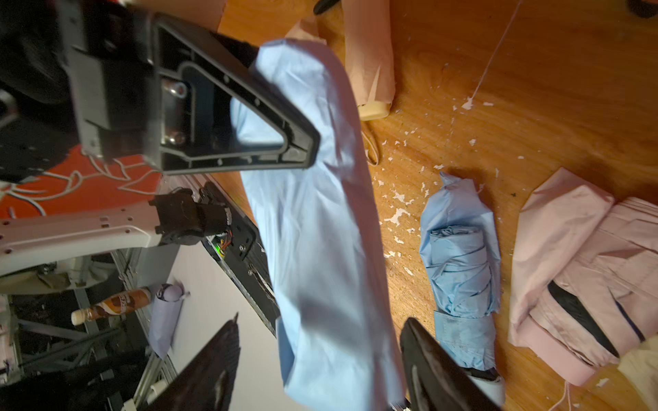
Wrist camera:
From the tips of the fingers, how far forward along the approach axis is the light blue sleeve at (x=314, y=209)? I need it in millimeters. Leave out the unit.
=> 32
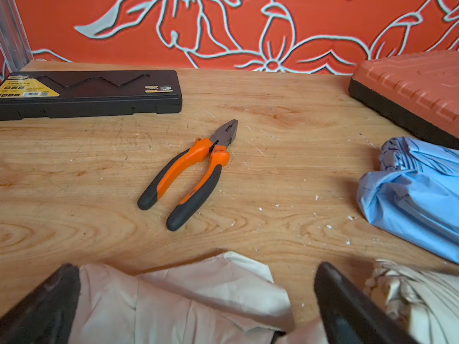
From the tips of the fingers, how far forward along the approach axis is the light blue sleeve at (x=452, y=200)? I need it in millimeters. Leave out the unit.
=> 79
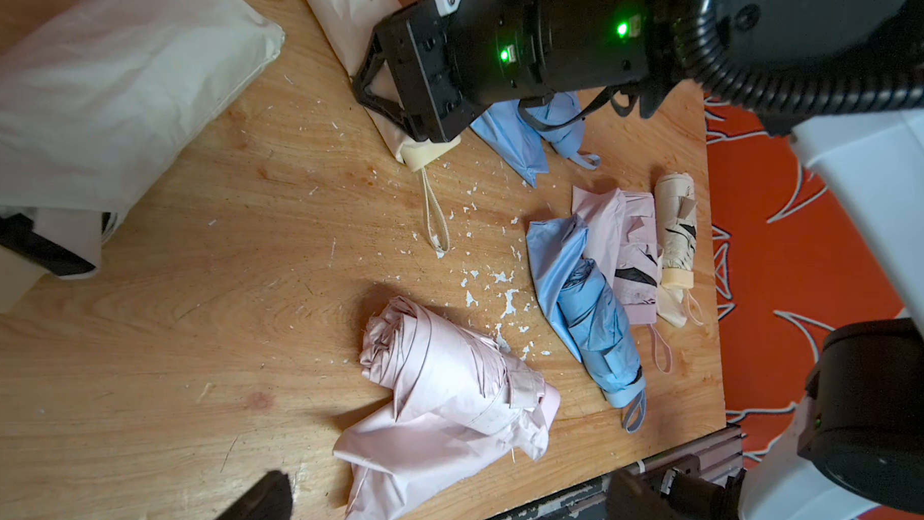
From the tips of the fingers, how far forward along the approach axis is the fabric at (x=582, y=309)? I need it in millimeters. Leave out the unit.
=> 244
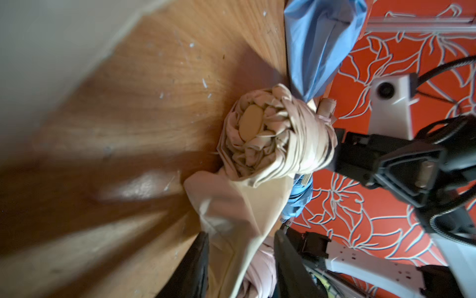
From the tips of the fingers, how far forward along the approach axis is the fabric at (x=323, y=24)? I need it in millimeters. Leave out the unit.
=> 102
